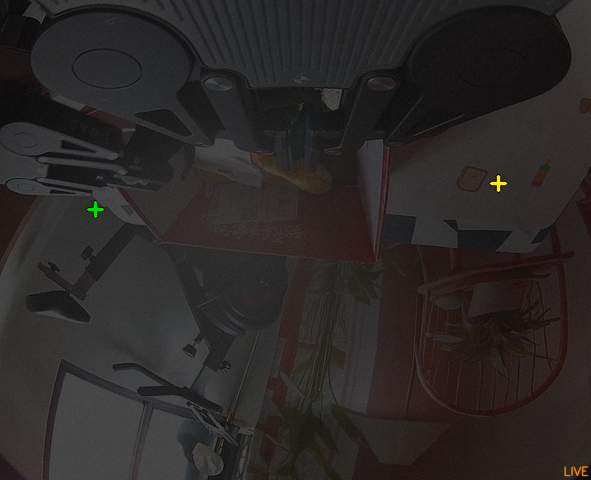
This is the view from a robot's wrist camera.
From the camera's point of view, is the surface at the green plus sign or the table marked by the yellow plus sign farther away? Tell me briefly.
The surface at the green plus sign.
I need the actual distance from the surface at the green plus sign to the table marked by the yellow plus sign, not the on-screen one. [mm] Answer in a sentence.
My estimate is 1370 millimeters.
